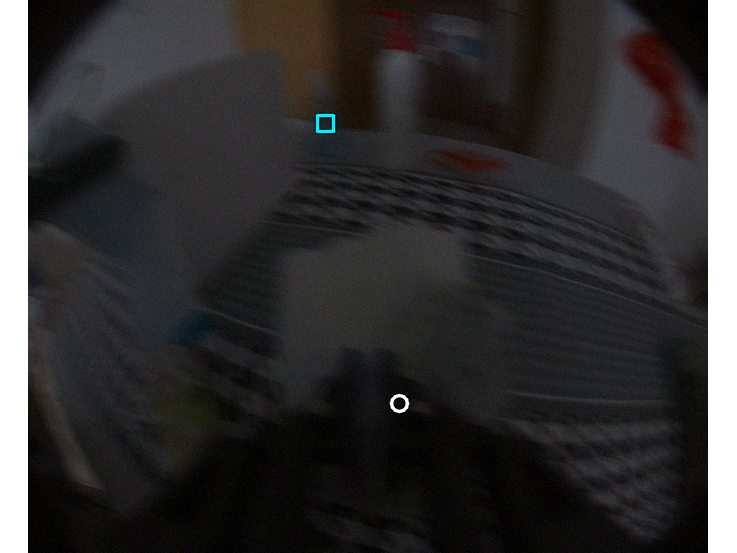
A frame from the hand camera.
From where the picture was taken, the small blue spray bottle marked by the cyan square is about 0.29 meters away.
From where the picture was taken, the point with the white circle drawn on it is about 0.08 meters away.
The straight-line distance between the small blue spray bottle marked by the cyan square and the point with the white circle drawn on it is 0.33 meters.
